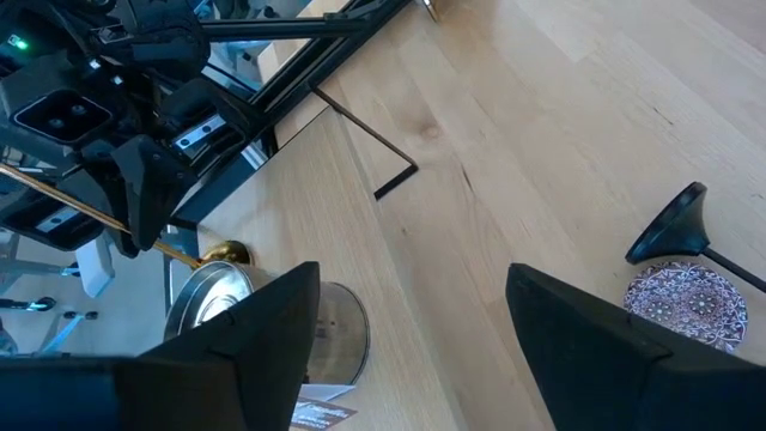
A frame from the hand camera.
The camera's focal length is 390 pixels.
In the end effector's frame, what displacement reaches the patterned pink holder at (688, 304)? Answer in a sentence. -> To bring the fingertips to the patterned pink holder at (688, 304), the gripper must move 0.185 m to the right, 0.085 m down and 0.114 m forward.
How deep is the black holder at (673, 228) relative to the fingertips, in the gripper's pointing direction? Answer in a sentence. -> The black holder at (673, 228) lies ahead of the gripper tips, along the gripper axis, by 0.133 m.
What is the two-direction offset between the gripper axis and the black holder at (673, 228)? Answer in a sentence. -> The in-plane displacement from the gripper axis to the black holder at (673, 228) amounts to 0.176 m to the right and 0.040 m down.
